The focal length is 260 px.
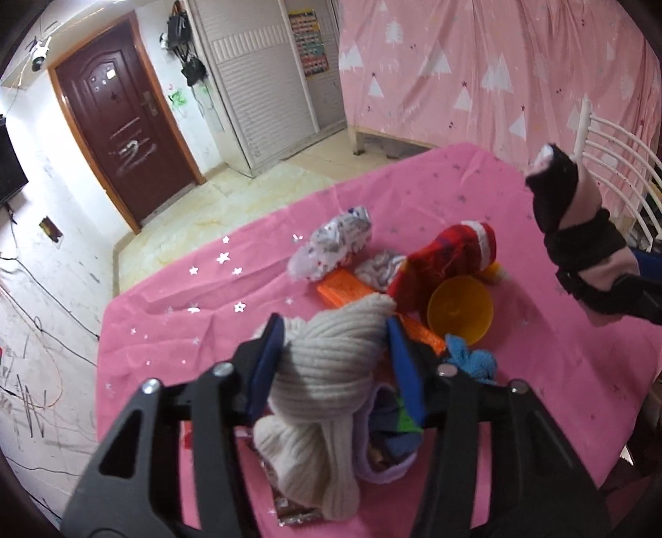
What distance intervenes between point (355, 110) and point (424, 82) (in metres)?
0.60

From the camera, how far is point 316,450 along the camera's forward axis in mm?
85

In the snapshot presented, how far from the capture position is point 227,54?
1.27 metres

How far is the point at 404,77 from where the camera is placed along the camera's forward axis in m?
1.20

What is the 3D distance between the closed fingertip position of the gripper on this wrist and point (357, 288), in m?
0.04

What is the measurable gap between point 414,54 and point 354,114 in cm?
68.3

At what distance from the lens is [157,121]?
163.2cm

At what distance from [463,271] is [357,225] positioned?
76 millimetres

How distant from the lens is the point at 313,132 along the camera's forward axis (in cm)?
220.8

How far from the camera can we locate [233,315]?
0.650 feet

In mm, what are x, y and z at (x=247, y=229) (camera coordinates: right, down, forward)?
(-97, -35, 270)

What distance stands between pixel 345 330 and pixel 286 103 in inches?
89.17

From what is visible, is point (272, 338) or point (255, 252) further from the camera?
point (255, 252)

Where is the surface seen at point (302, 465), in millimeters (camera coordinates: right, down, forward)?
(-14, 85, 80)

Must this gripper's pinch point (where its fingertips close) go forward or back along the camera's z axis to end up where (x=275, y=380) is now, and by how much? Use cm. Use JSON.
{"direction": "back", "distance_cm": 3.4}

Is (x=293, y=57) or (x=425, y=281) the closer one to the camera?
(x=425, y=281)

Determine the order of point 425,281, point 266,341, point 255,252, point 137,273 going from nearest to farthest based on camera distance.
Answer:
point 266,341, point 425,281, point 255,252, point 137,273

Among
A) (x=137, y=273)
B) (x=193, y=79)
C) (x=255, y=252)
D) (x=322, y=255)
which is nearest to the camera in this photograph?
(x=322, y=255)

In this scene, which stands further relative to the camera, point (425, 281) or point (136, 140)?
point (136, 140)

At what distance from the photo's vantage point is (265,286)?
0.21 meters

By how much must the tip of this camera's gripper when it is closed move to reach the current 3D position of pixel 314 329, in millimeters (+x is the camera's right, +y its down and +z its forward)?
(-9, -4, -19)

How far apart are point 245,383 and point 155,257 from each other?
2.06 m

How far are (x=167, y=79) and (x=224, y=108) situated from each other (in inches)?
31.55

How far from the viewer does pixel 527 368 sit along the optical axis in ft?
0.40

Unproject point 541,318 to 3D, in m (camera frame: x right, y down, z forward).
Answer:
(0.155, 0.042, 0.141)

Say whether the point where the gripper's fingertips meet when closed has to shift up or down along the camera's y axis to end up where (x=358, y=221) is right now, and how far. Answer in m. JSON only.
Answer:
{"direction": "up", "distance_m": 0.062}

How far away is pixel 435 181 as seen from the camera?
0.27 m
